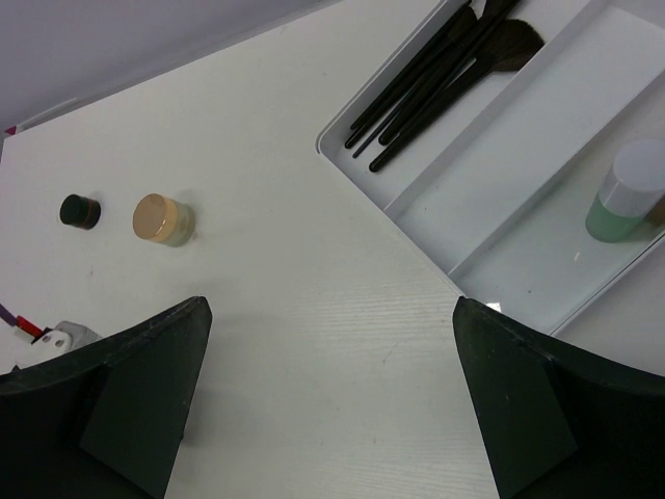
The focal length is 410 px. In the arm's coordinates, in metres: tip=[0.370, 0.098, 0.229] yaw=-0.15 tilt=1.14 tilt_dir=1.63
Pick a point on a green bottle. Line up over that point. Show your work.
Green bottle: at (621, 201)
Going straight down, the gripper lands at: (445, 329)
Offset right in the image ≈ 0.120 m
Offset up in the image ≈ 0.065 m
Image right, in the arm's axes = (cos(yaw), sin(yaw)) = (cos(-0.15), sin(-0.15)) = (0.989, -0.149)
Image up, in the arm's axes = (-sin(yaw), cos(yaw)) = (0.149, 0.989)
Move = offset right * image right + offset up * image up = 0.120 * (0.989, -0.149) + 0.065 * (0.149, 0.989) = (0.128, 0.046) m
Target = tip + move = (0.370, 0.098) + (0.128, 0.046) = (0.498, 0.144) m
Length of the move = sqrt(0.128^2 + 0.046^2) = 0.136 m
Lined up before moving (within 0.02 m)? 0.136 >= 0.02, so no
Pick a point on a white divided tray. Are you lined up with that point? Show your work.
White divided tray: at (416, 224)
Going straight down, the gripper lands at: (445, 329)
Offset right in the image ≈ -0.019 m
Offset up in the image ≈ 0.095 m
Image right, in the arm's axes = (cos(yaw), sin(yaw)) = (cos(-0.15), sin(-0.15)) = (0.989, -0.149)
Image up, in the arm's axes = (-sin(yaw), cos(yaw)) = (0.149, 0.989)
Move = offset right * image right + offset up * image up = -0.019 * (0.989, -0.149) + 0.095 * (0.149, 0.989) = (-0.005, 0.097) m
Target = tip + move = (0.370, 0.098) + (-0.005, 0.097) = (0.365, 0.195) m
Length of the move = sqrt((-0.005)^2 + 0.097^2) = 0.097 m
Lined up (within 0.02 m)? 0.097 >= 0.02, so no
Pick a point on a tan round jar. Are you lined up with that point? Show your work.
Tan round jar: at (158, 218)
Going straight down, the gripper lands at: (445, 329)
Offset right in the image ≈ -0.302 m
Offset up in the image ≈ 0.128 m
Image right, in the arm's axes = (cos(yaw), sin(yaw)) = (cos(-0.15), sin(-0.15)) = (0.989, -0.149)
Image up, in the arm's axes = (-sin(yaw), cos(yaw)) = (0.149, 0.989)
Move = offset right * image right + offset up * image up = -0.302 * (0.989, -0.149) + 0.128 * (0.149, 0.989) = (-0.280, 0.172) m
Target = tip + move = (0.370, 0.098) + (-0.280, 0.172) = (0.090, 0.270) m
Length of the move = sqrt((-0.280)^2 + 0.172^2) = 0.329 m
Lined up (within 0.02 m)? 0.329 >= 0.02, so no
